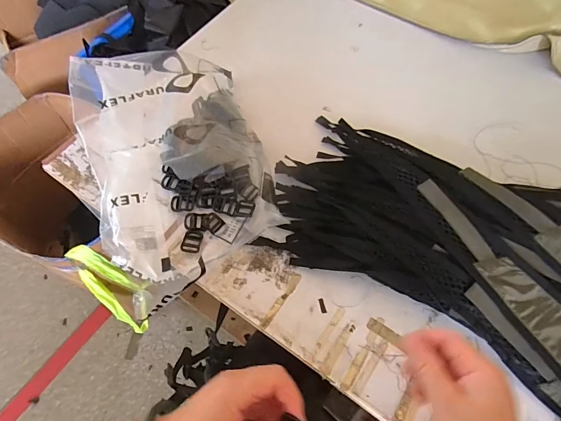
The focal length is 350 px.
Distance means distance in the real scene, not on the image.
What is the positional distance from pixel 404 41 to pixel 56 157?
0.672 metres

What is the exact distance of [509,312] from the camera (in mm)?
423

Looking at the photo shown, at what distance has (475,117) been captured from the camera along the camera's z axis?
60.3 centimetres

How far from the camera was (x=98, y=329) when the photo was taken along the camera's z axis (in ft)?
3.650

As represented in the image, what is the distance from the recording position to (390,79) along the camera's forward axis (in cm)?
65.1

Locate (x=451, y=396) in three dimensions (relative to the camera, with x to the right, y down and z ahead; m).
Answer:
(0.133, 0.145, 0.286)

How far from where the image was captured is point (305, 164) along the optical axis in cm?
54.5

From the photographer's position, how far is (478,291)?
43.2cm

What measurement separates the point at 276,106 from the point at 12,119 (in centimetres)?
83.5

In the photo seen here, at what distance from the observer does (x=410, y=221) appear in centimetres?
47.2

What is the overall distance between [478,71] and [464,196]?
290mm

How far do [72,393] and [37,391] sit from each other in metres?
0.114

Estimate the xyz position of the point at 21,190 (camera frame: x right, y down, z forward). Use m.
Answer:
(-0.820, -0.064, 1.050)

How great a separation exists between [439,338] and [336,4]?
71.0 centimetres

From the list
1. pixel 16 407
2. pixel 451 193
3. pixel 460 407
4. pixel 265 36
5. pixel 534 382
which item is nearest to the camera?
pixel 460 407

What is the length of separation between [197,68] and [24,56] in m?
0.724

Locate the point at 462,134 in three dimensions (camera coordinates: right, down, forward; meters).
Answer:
(0.293, -0.123, 0.596)

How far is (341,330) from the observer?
446mm

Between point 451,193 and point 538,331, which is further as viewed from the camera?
point 451,193

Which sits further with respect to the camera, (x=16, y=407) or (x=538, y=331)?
(x=16, y=407)

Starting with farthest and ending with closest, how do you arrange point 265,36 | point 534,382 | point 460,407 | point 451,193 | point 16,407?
point 16,407, point 265,36, point 451,193, point 534,382, point 460,407

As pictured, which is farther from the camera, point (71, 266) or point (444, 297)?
point (71, 266)

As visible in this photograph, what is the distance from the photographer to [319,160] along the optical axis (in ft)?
1.808
